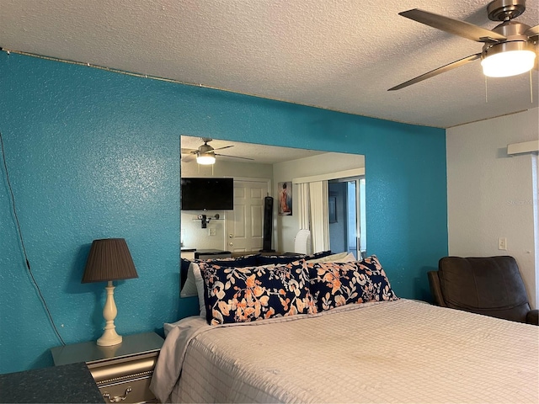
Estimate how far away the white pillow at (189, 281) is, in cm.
264.6
